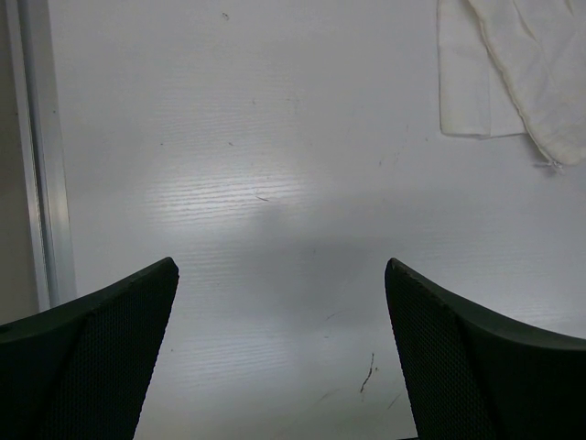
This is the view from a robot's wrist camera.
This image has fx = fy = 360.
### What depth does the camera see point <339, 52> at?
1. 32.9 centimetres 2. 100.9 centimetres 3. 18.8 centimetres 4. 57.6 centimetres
1

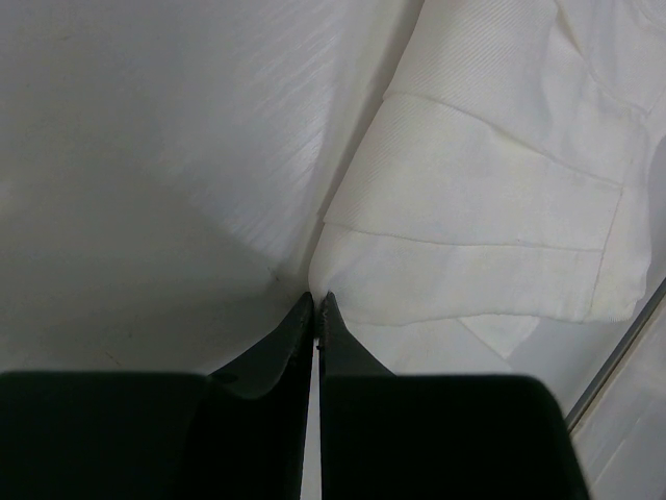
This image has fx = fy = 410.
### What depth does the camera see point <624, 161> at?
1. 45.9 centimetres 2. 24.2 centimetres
2

